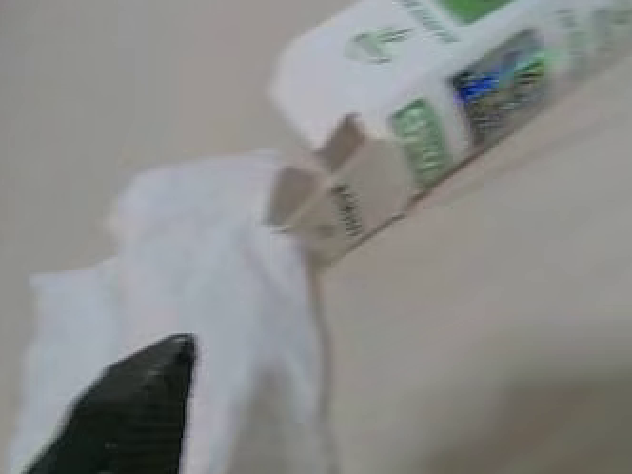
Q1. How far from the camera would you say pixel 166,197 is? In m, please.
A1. Its depth is about 0.199 m.

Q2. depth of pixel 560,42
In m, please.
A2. Close to 0.182 m.

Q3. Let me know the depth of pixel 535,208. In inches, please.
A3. Looks like 7.1 in.

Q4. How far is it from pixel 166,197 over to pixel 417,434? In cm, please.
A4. Best guess: 9.1 cm.

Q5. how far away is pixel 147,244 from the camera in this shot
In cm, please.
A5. Around 19.1 cm.

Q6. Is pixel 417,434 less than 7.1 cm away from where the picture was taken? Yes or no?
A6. No

